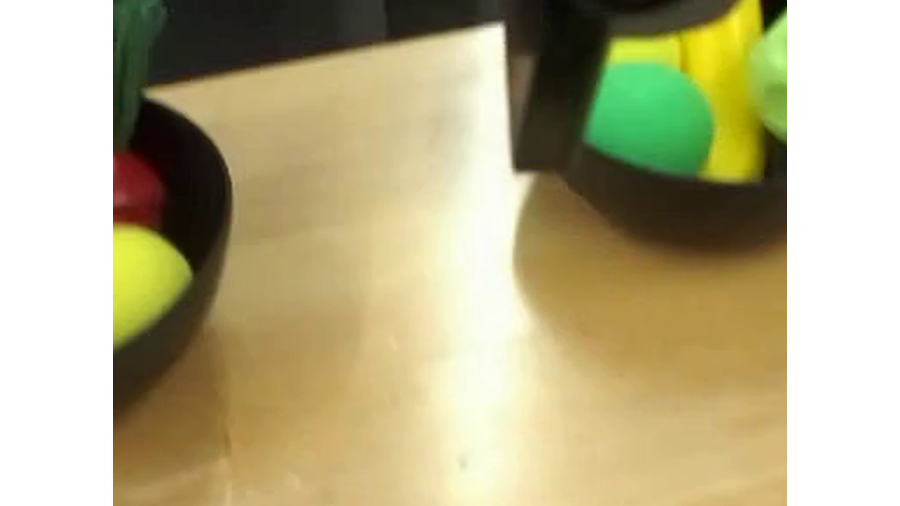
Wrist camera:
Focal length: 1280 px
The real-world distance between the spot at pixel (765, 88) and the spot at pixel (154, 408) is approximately eleven inches.
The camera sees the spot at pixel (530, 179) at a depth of twenty-three inches.
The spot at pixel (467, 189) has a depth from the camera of twenty-three inches.
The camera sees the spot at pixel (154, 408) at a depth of twenty inches.
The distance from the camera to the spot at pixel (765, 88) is twenty-one inches.
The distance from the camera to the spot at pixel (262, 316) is twenty-one inches.
